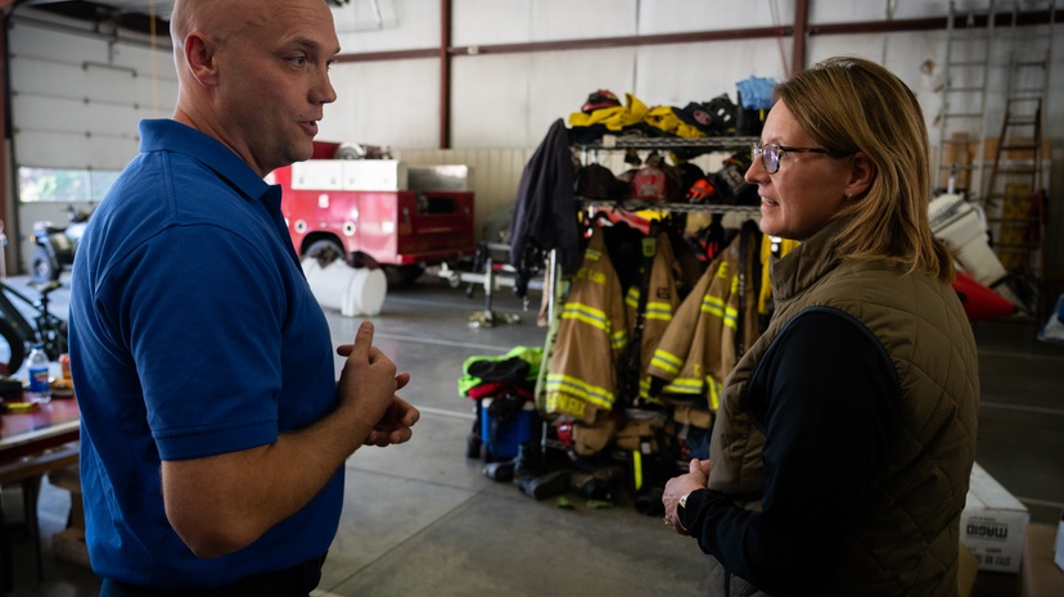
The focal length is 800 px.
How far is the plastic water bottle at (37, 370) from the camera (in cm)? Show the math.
Edge pixels: (38, 345), (39, 403)
True span: about 26.6 cm
Span in the image = sqrt((39 - 38)^2 + (403 - 345)^2) = 58 px
Depth = focal length * true span / span in the image = 800 * 26.6 / 58 = 366.9 cm
